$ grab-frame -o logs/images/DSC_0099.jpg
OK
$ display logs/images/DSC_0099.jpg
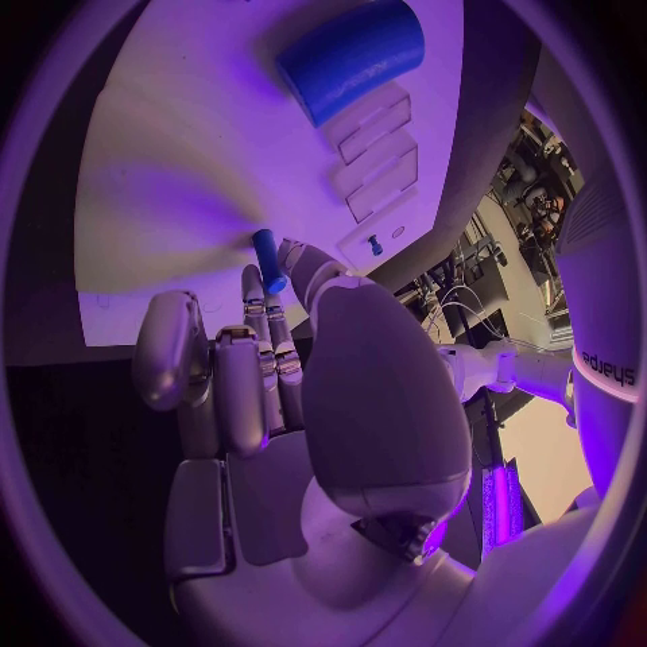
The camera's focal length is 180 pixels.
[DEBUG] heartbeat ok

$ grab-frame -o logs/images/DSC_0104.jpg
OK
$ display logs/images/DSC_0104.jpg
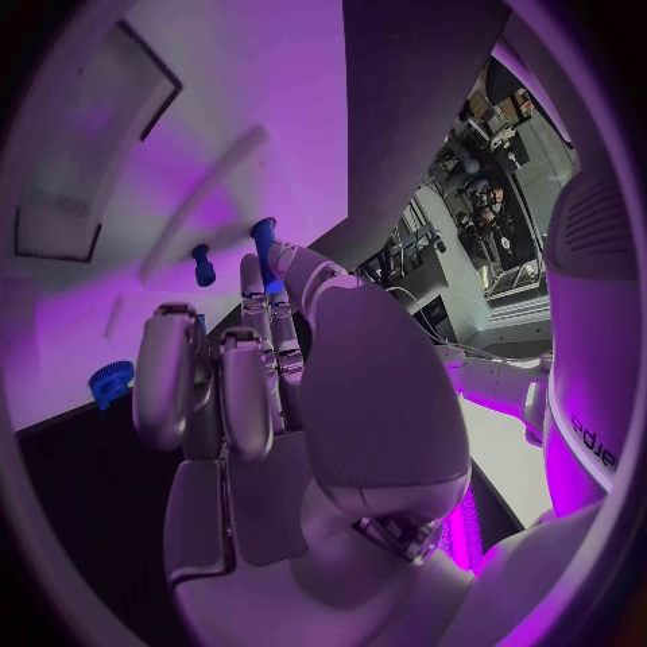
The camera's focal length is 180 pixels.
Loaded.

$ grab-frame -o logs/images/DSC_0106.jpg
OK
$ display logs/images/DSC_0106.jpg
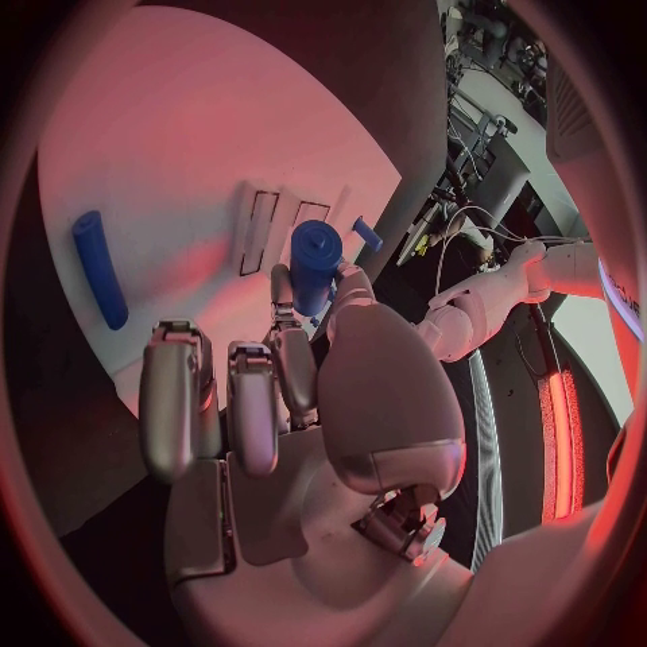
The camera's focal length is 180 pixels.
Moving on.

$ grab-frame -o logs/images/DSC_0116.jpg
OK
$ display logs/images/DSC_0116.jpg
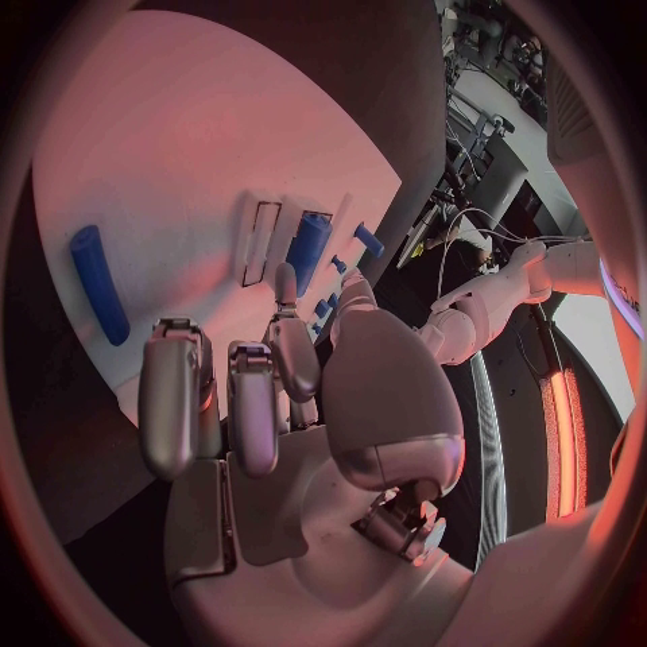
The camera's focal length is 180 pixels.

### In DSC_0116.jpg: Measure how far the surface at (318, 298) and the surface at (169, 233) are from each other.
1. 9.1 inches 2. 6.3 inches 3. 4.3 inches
1

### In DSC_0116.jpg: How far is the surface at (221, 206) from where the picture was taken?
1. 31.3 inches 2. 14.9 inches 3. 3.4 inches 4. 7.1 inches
3

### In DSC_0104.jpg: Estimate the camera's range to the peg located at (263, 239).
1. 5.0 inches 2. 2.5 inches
1

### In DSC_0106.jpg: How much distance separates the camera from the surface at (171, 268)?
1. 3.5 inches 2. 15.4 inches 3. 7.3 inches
1

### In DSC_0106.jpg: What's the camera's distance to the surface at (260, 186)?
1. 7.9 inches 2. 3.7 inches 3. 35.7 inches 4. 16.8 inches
2

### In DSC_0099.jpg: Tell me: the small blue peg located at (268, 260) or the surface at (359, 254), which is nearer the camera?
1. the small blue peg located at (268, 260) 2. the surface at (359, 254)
1

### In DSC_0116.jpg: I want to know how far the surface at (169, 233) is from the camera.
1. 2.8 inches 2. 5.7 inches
1

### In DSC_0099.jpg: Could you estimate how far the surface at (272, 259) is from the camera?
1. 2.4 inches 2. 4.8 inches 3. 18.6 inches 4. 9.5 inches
2

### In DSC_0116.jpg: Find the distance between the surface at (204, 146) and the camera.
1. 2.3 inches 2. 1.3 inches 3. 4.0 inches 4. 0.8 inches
1

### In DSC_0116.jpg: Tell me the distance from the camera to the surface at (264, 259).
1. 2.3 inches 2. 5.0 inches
2

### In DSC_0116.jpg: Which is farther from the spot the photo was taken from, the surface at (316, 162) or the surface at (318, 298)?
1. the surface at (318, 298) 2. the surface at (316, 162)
1

